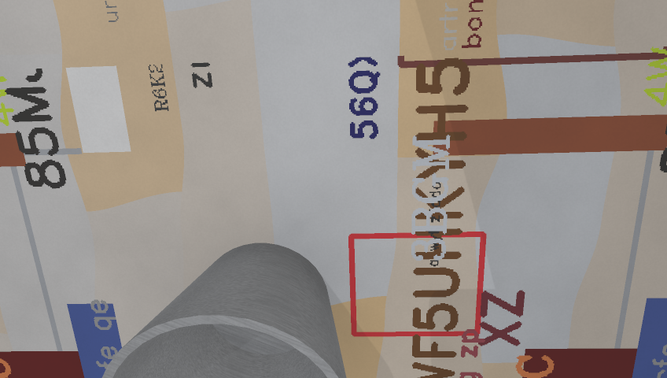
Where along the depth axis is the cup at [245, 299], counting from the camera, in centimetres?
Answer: around 16.4 cm
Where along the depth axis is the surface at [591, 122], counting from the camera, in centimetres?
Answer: around 20.3 cm
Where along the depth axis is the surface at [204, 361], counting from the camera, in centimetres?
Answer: around 22.3 cm
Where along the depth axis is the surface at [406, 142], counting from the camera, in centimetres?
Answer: around 20.9 cm
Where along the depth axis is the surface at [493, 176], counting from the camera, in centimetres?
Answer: around 21.2 cm
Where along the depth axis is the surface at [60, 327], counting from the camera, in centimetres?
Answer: around 24.6 cm
